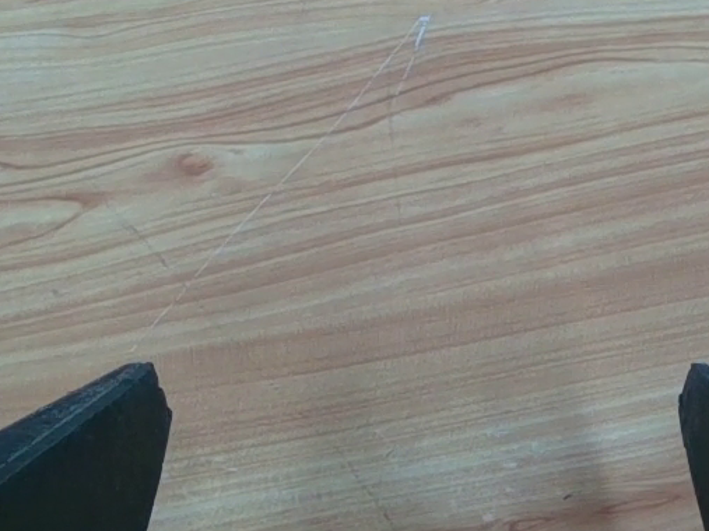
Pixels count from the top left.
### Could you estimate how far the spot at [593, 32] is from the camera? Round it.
About 0.27 meters from the camera.

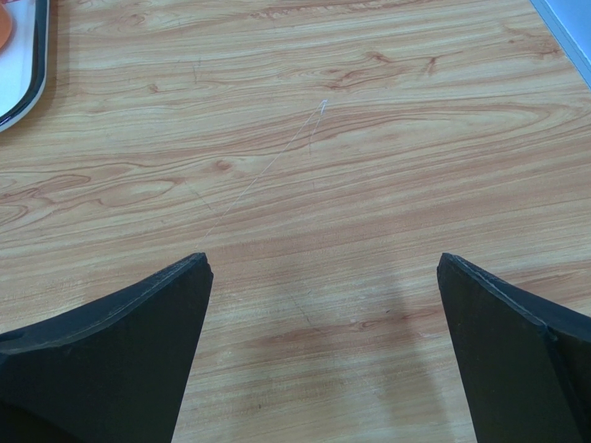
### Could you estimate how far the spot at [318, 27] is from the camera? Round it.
About 0.30 meters from the camera.

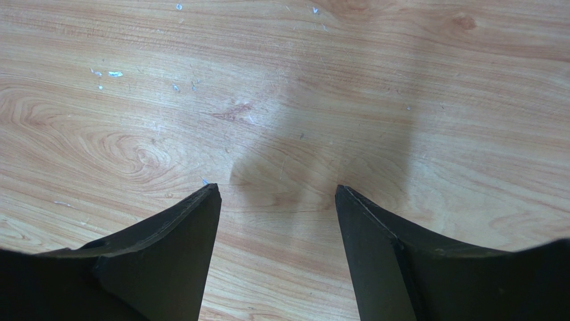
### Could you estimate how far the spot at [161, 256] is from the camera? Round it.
About 0.08 meters from the camera.

